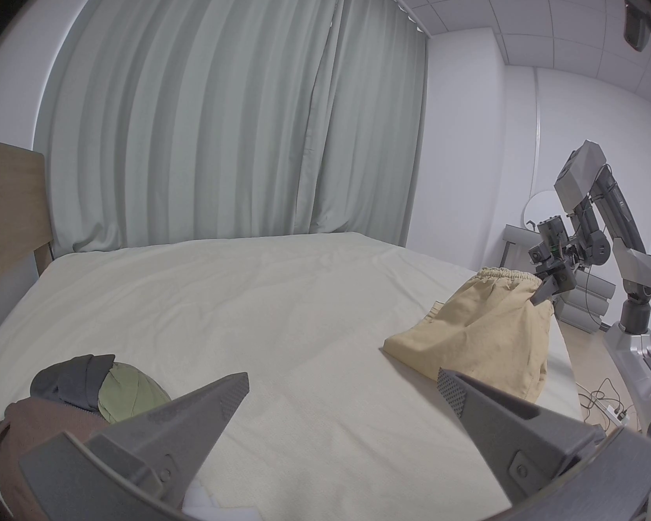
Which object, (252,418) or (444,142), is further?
(444,142)

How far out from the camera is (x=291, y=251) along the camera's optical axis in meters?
0.93

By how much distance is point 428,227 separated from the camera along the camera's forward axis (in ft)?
6.72

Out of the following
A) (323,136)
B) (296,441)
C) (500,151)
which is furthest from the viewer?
(500,151)

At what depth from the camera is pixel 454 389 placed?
0.230ft

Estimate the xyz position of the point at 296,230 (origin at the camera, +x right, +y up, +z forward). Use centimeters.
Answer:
(-19.9, 20.8, 138.8)

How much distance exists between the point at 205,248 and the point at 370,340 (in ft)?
2.67

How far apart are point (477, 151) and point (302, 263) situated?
213.4 cm

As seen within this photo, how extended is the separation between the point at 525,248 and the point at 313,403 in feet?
8.79

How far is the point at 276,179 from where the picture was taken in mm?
1199

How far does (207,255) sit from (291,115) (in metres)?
0.96

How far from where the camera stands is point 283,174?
48.29 inches

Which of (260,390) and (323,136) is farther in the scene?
(323,136)

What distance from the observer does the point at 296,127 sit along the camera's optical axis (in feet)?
3.79

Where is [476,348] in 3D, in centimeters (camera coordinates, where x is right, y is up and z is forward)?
(21.1, -12.1, 22.4)

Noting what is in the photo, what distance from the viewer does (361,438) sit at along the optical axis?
0.611ft

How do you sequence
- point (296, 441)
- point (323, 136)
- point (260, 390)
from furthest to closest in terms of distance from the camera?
point (323, 136)
point (260, 390)
point (296, 441)

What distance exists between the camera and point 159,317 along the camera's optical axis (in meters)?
0.34

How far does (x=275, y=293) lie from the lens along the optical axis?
516mm

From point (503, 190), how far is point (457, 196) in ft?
1.93

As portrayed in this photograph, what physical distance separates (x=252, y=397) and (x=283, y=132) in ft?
4.26

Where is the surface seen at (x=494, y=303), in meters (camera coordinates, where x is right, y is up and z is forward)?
(0.272, -0.066, 0.260)

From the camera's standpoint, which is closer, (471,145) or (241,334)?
(241,334)
